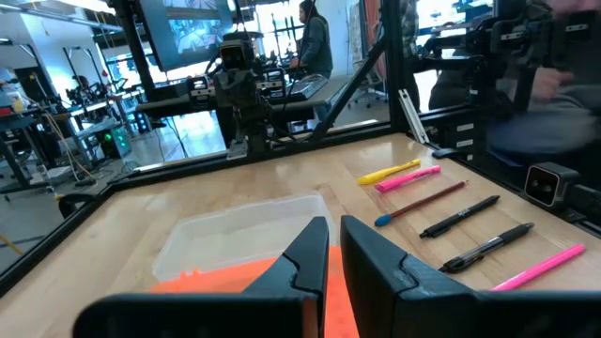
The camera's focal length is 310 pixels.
1. Which one is closer up, the spot at pixel (122, 237) or the spot at pixel (230, 157)?
The spot at pixel (122, 237)
2. I'm trying to figure out if the spot at pixel (46, 256) or the spot at pixel (303, 164) is closer to the camera. Which?
The spot at pixel (46, 256)
3. Tell me if the spot at pixel (317, 192) is nearer to the camera than 290 millimetres.
No
4. How much distance separates the camera from the spot at pixel (40, 152) (millimetres)? Roughly is fine. Spell it out.
Three thousand six hundred sixty-three millimetres
5. Checking: how far is the spot at pixel (250, 55) from my camera right now (millimetres)? Roughly is fine. Spell it out.
Five hundred ninety millimetres
